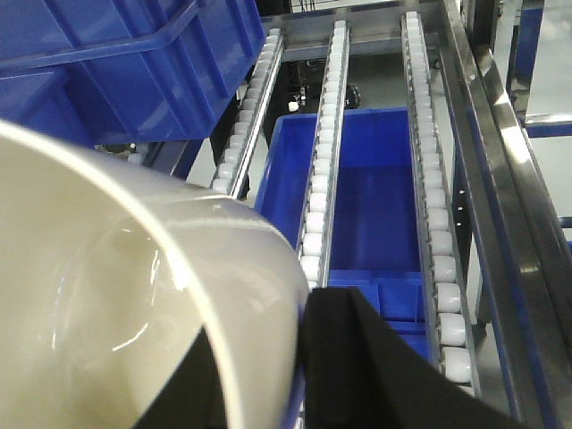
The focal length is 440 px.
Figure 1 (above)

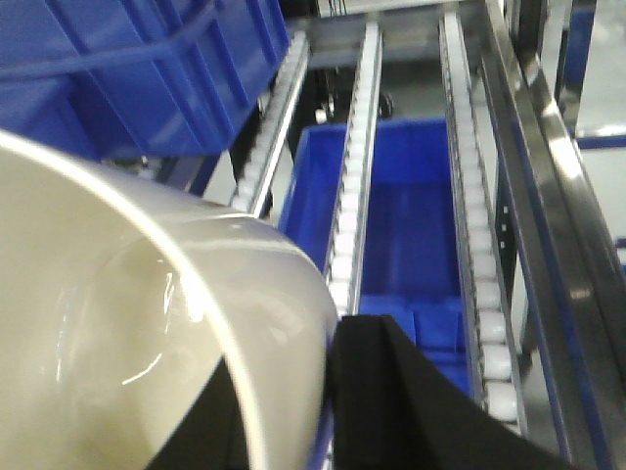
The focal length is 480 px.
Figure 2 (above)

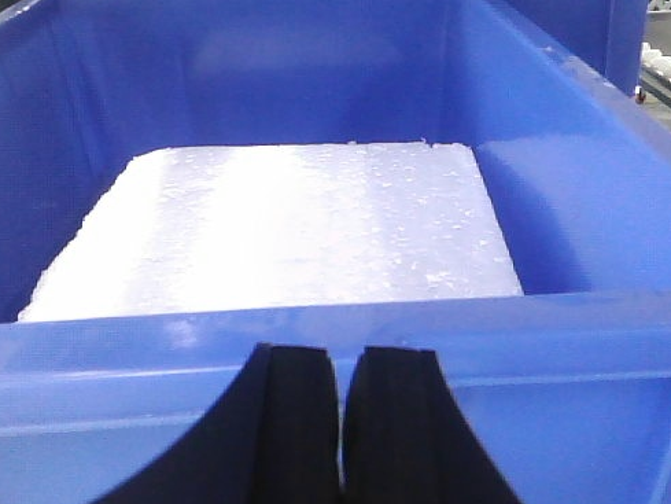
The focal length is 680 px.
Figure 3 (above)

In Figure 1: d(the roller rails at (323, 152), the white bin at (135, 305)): 0.528 m
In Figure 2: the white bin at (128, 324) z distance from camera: 0.174 m
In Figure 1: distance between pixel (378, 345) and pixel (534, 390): 0.370 m
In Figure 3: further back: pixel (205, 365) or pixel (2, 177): Pixel (2, 177)
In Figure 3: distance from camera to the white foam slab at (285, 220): 0.398 m
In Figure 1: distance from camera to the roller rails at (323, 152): 0.673 m
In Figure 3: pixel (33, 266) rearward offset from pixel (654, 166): 0.219 m
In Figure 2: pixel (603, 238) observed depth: 0.469 m
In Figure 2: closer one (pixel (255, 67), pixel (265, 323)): Pixel (265, 323)
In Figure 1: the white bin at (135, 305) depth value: 0.171 m
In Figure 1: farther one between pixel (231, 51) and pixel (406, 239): Pixel (406, 239)
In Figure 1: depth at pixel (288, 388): 0.105 m
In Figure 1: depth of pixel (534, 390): 0.376 m
